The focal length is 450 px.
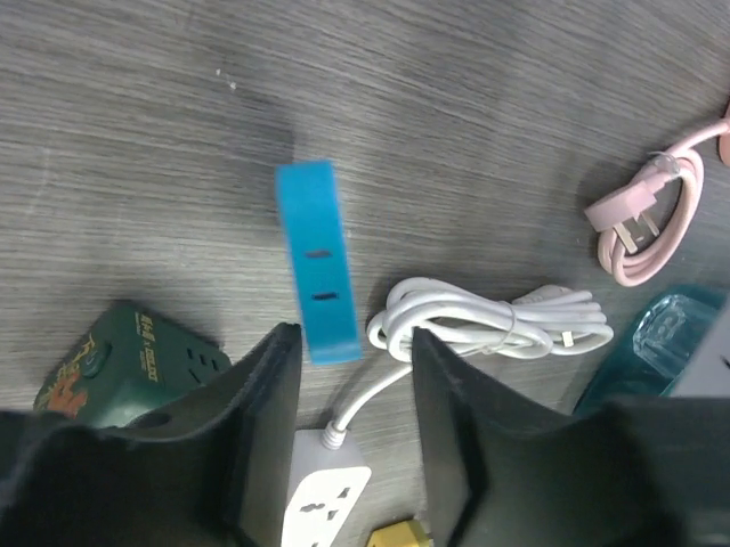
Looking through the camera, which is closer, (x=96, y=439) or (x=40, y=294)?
(x=96, y=439)

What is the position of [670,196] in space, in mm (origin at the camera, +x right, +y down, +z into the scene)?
(223, -58, 326)

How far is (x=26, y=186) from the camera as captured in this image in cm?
14.8

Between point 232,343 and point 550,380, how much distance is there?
0.332 meters

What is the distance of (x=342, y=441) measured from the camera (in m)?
0.275

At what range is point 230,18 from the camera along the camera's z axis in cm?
15.1

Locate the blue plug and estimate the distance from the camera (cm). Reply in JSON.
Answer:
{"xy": [314, 256], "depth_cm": 15.3}

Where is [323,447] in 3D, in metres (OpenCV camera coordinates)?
(-0.025, 0.100, 0.261)

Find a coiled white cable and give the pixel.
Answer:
(491, 323)

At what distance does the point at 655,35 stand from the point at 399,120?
0.161m

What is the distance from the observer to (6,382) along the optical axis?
0.176m

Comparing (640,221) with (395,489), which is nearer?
(640,221)

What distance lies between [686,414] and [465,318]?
0.204 m

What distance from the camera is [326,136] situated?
18.7 cm

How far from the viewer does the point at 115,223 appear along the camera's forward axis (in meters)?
0.166

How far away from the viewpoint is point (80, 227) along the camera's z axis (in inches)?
6.34

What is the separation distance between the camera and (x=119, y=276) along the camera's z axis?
176 millimetres

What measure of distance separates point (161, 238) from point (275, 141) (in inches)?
2.33

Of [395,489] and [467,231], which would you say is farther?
[395,489]
